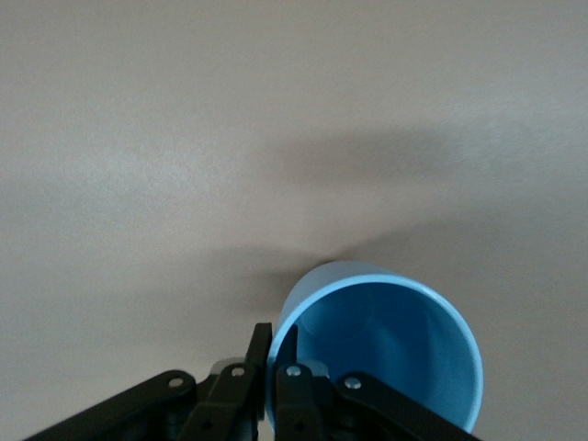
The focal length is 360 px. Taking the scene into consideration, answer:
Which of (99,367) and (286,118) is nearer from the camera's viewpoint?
(286,118)

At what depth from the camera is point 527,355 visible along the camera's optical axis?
0.782ft

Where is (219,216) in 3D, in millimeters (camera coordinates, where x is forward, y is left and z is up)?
(221, 48, 5)

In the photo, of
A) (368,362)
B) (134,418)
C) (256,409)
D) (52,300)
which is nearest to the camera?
(134,418)

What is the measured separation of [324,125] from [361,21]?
2.47 inches

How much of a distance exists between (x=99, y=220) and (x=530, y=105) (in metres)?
0.274

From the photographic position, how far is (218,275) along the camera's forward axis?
22.6cm

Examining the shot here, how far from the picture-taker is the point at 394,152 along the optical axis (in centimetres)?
21.7

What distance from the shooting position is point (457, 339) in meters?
0.143

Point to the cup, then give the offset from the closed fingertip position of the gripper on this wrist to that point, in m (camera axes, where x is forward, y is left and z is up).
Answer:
(394, 340), offset (0.031, -0.064, -0.002)

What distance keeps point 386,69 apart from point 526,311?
18.1cm

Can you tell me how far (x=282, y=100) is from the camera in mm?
212

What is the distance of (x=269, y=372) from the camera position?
128 millimetres

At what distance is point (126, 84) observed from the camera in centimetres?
20.9

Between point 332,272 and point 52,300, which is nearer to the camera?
point 332,272

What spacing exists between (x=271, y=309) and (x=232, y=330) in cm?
2.9

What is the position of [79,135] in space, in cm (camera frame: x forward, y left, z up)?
(21.2, 13.1, 5.4)

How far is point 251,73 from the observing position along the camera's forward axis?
8.24 inches
